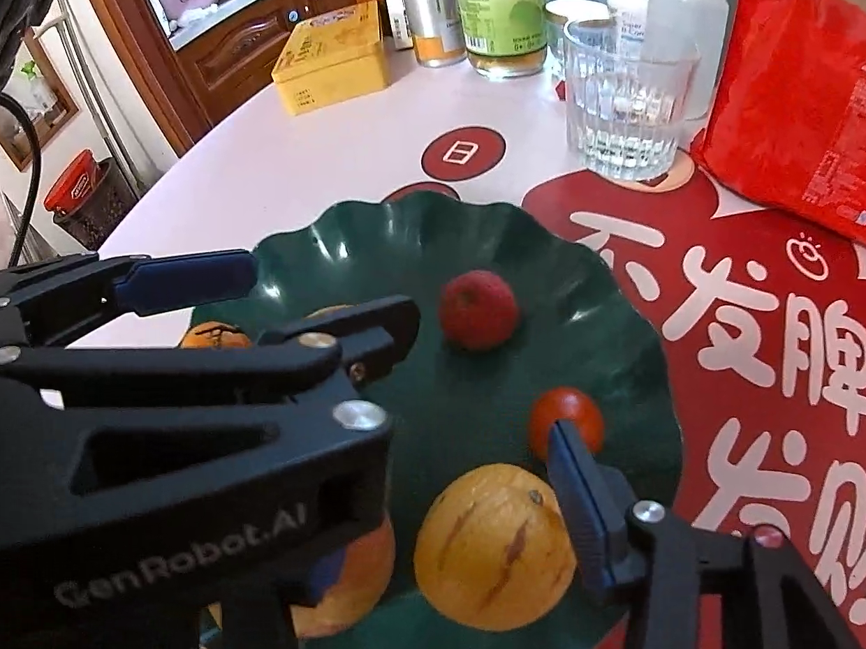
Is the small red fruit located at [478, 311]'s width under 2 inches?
yes
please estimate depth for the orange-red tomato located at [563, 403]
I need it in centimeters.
15.1 centimeters
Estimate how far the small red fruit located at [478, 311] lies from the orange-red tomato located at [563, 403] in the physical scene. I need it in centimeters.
5.2 centimeters
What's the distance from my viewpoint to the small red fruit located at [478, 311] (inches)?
6.9 inches
